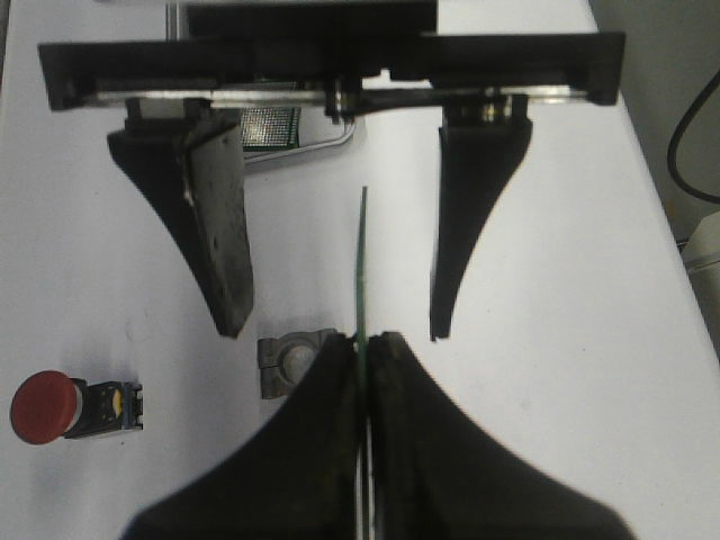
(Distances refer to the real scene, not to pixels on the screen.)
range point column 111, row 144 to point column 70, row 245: 30.9 centimetres
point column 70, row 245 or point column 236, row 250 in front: Point column 236, row 250
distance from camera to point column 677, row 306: 32.9 centimetres
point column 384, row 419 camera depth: 9.2 centimetres
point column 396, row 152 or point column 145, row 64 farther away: Point column 396, row 152
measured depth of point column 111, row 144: 15.2 centimetres
